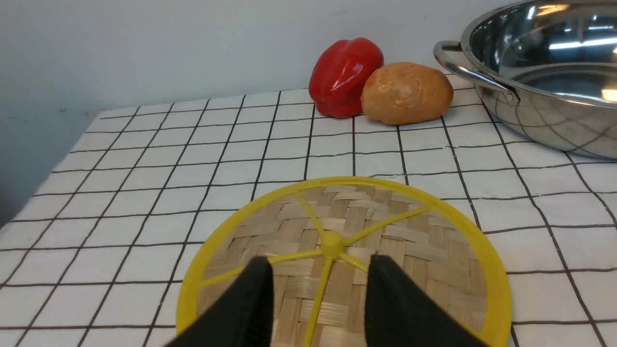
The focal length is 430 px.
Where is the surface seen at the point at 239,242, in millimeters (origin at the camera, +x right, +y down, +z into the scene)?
(-53, 48, 328)

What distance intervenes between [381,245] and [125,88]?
1.325 feet

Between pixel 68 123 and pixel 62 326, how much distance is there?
359 mm

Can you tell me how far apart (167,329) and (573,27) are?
49.1cm

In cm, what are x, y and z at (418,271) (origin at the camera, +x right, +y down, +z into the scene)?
(7.1, 6.1, 28.7)

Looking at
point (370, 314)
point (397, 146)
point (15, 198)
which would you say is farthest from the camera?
point (15, 198)

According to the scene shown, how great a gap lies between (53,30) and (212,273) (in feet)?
1.260

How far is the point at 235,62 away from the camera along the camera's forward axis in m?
0.530

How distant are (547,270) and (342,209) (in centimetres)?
14.7

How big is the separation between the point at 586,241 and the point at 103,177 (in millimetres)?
427

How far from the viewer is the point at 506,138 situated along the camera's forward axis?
1.346ft

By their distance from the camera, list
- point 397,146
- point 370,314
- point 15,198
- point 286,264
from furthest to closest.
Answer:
1. point 15,198
2. point 397,146
3. point 286,264
4. point 370,314

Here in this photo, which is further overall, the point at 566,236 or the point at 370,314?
the point at 566,236

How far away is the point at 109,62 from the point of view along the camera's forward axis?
20.81 inches

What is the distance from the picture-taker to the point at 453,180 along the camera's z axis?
0.373 metres

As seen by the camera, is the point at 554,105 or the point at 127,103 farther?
the point at 127,103

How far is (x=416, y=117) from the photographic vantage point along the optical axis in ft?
1.422

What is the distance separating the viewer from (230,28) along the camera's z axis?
50.5 centimetres

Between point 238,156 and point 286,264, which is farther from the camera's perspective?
point 238,156

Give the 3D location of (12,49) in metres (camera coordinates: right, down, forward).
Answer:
(-0.352, -0.154, 0.516)

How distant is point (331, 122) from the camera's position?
0.473 m

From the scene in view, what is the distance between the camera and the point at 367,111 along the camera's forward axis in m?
0.445

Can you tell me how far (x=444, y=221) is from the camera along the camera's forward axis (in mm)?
324
